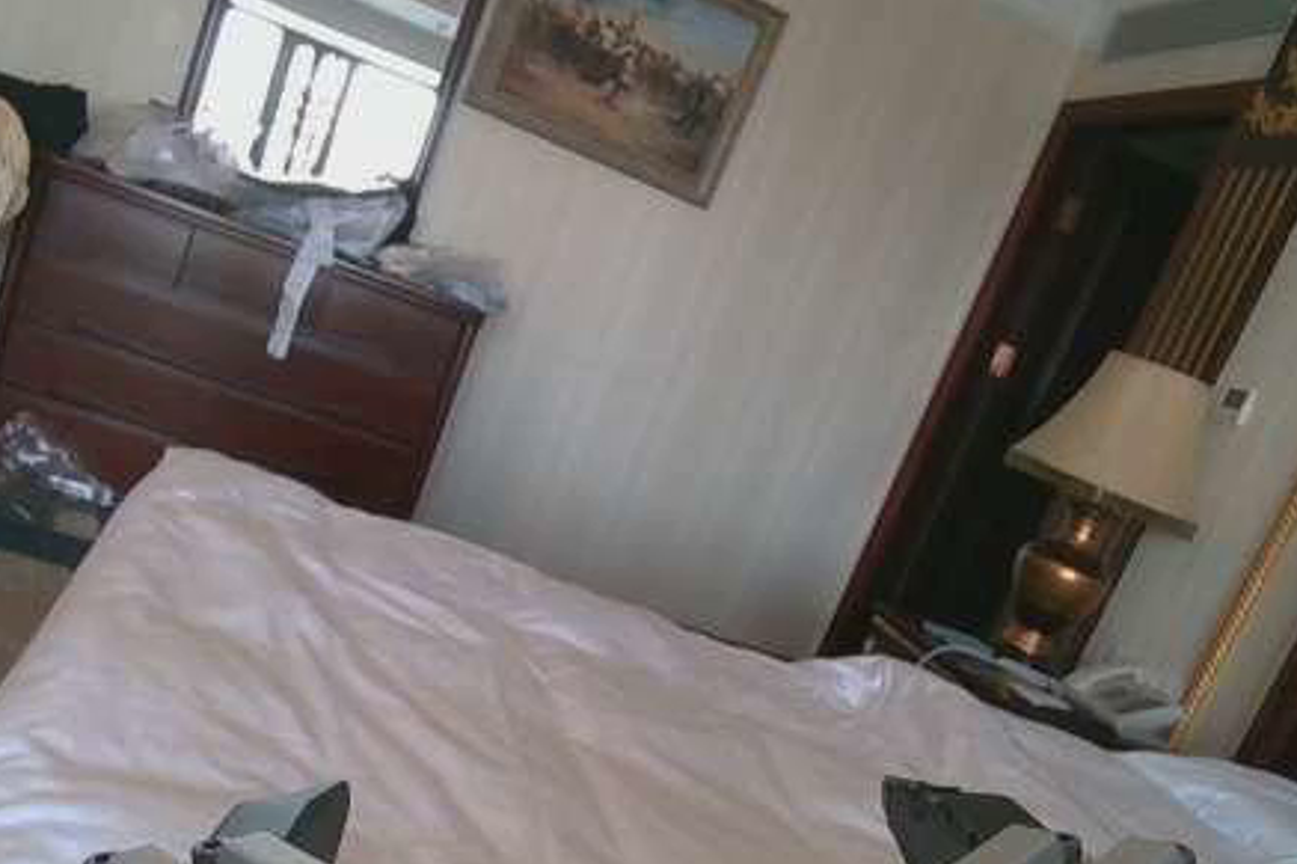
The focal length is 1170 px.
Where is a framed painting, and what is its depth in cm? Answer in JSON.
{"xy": [627, 57], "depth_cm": 347.0}
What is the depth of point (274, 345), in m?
3.01
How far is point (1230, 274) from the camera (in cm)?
280.7
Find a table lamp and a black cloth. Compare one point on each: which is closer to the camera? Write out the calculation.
Table lamp: at (1117, 446), depth ≈ 252.9 cm
Black cloth: at (54, 111), depth ≈ 284.4 cm
Depths: 252.9 < 284.4
Closer to the camera: table lamp
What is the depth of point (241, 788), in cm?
85.6
